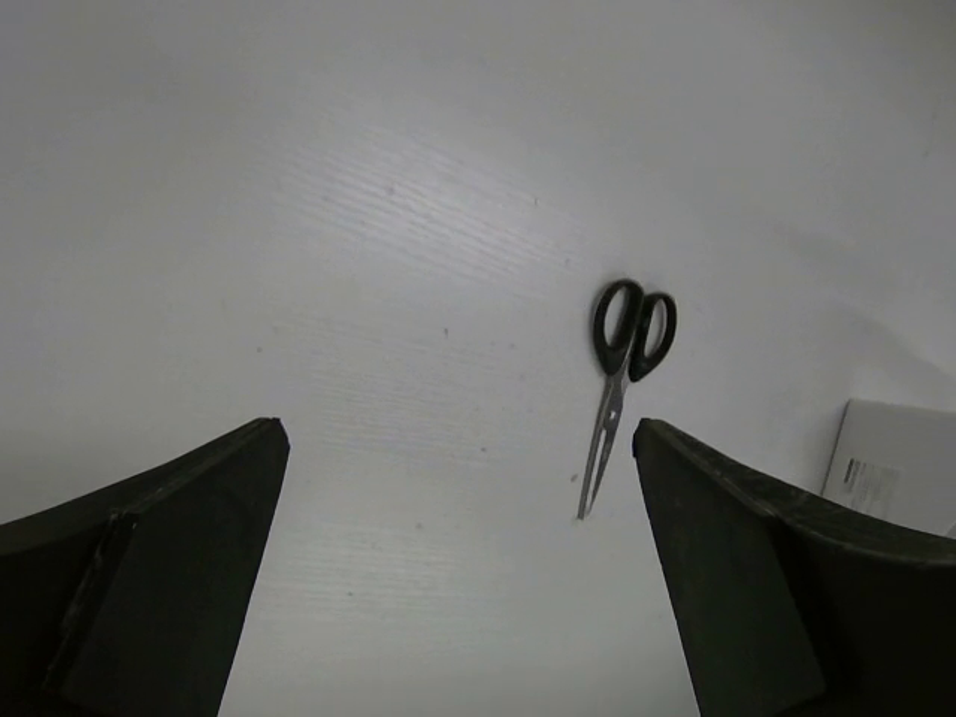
Is the scissors left or right of the gripper, and by how much? right: 3.8 in
Robot, how far forward along the gripper's pointing direction is the scissors from your fingertips? 6.2 in
